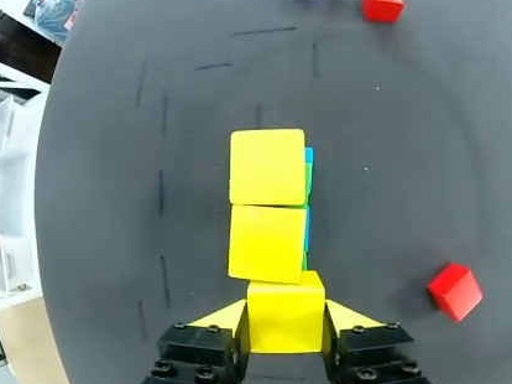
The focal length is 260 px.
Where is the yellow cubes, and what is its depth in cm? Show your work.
Position in the image: (267, 165)
Endpoints: (267, 130), (267, 205)
Apparent span = 205 - 130 = 75 px
True span ≈ 3.0 cm
Distance = focal length · true span / apparent span = 260 · 3.0 / 75 = 10.4 cm
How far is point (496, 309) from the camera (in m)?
0.174
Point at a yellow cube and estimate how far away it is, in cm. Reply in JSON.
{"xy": [286, 317], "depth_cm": 10.1}
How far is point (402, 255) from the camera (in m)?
0.184
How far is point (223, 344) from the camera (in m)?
0.067
